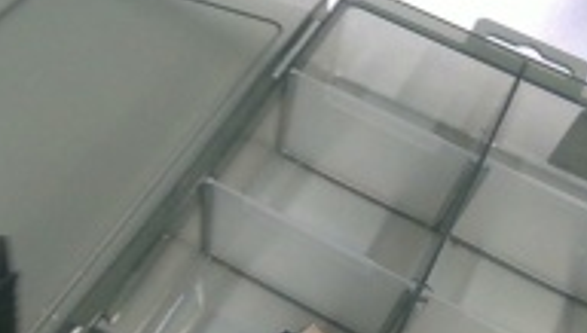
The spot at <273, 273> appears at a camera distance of 0.198 metres.
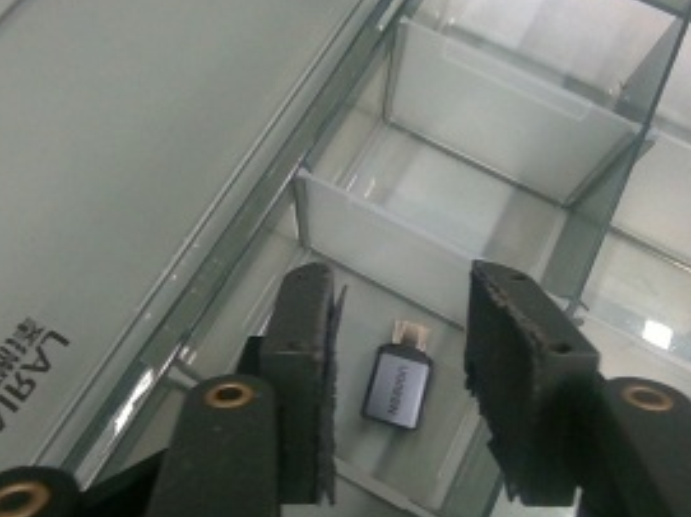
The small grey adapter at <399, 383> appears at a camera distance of 0.138 metres.
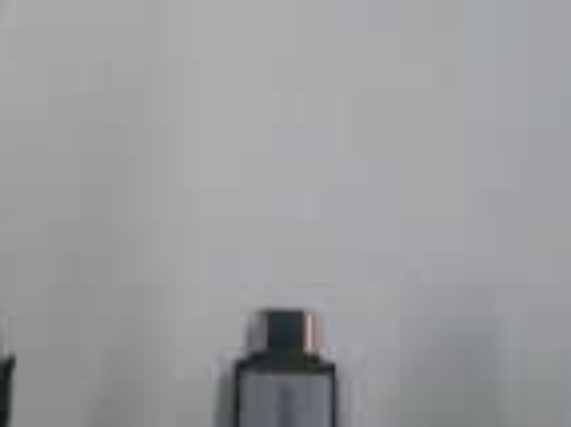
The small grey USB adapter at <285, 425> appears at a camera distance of 0.116 metres.
